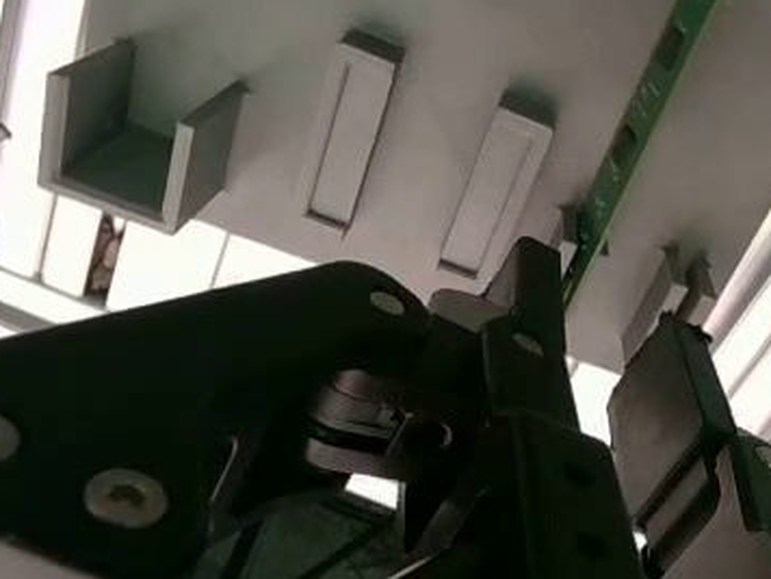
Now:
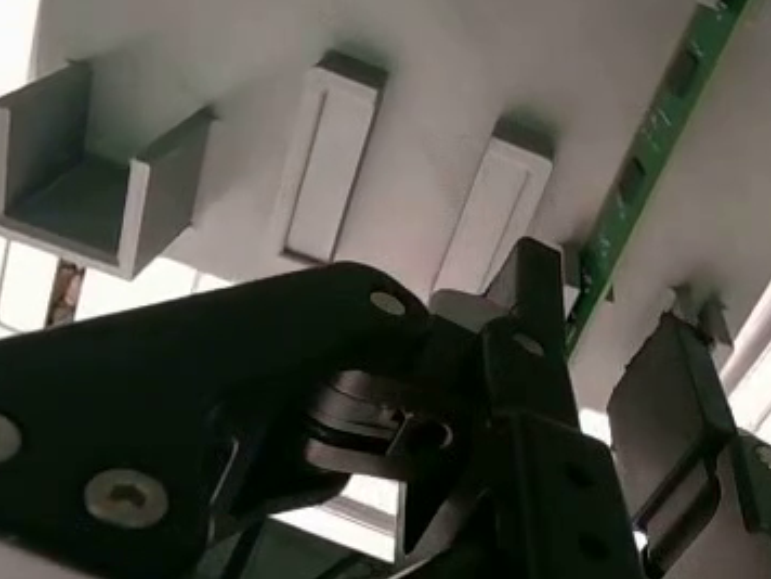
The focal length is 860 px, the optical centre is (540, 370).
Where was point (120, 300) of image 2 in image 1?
[154, 261]
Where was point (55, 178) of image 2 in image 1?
[102, 144]
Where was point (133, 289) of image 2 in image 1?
[167, 251]
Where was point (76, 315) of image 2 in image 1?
[114, 276]
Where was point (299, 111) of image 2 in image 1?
[324, 83]
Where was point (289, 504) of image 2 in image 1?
on the gripper
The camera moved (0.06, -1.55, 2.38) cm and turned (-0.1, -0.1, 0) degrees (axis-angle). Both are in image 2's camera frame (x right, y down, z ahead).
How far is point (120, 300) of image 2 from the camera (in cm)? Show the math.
In image 1: (154, 261)
Lens distortion: small
Corrected for the turn = (154, 261) rotated by (0.1, 0.1, 0) degrees = (156, 260)
Parallax in y = 260 − 300 = -40 px
Pixels from centre = 260 − 370 = -110 px
Depth = (focal length × move down − pixels from centre × move ahead) / parallax = (860 × (-1.55) − (-110) × 2.38) / (-40) = (-1333 − (-261.8)) / (-40) = -1071.2 / (-40) = 26.8 cm
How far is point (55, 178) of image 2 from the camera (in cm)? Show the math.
In image 1: (102, 144)
Lens distortion: small
Corrected for the turn = (102, 144) rotated by (0.1, 0.1, 0) degrees = (104, 143)
Parallax in x = 104 − 55 = 49 px
Pixels from centre = 104 − 540 = -436 px
Depth = (focal length × move right − pixels from centre × move ahead) / parallax = (860 × 0.06 − (-436) × 2.38) / 49 = (51.6 − (-1037.68)) / 49 = 1089.28 / 49 = 22.2 cm
